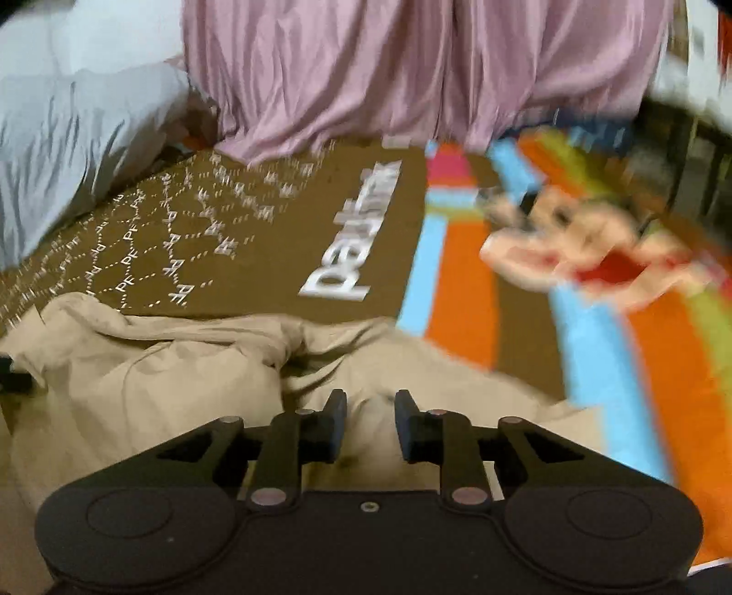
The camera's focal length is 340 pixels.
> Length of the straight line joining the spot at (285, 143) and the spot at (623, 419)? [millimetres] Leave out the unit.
803
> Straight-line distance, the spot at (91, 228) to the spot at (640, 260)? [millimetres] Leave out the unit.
885
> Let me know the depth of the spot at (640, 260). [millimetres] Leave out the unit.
302
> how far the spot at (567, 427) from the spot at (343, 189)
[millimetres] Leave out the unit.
485
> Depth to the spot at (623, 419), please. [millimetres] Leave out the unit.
196
